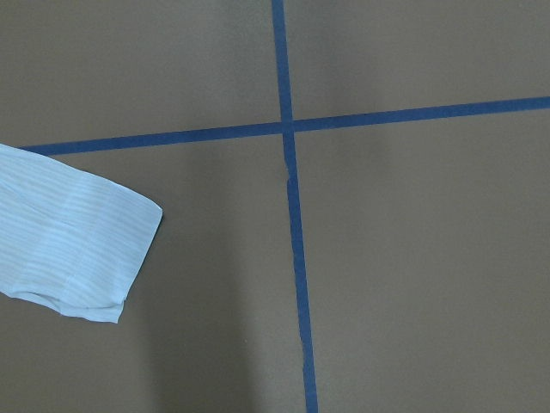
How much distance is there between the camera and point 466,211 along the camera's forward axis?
1.106 feet

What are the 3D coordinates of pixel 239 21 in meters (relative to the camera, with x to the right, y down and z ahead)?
(-0.031, -0.157, 0.340)

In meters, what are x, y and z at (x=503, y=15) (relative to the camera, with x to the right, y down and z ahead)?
(0.192, -0.161, 0.335)

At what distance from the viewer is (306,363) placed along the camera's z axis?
34.2 cm

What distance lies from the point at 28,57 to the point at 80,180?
117mm

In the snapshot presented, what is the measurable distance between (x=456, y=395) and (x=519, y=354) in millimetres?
64

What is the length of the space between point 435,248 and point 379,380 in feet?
0.404

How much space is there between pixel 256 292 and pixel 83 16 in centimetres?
28.1

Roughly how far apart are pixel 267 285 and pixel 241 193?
0.270ft

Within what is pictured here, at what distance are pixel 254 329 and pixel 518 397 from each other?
0.233m

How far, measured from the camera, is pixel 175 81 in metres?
0.341

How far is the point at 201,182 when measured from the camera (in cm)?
34.2

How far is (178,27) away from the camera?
34.1 centimetres

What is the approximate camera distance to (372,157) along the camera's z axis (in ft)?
1.110

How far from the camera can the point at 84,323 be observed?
13.61 inches

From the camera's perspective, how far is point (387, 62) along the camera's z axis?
0.337m

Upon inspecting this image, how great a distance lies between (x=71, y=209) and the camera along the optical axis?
34.3 centimetres

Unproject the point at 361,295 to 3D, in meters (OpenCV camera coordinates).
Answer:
(0.073, 0.077, 0.340)
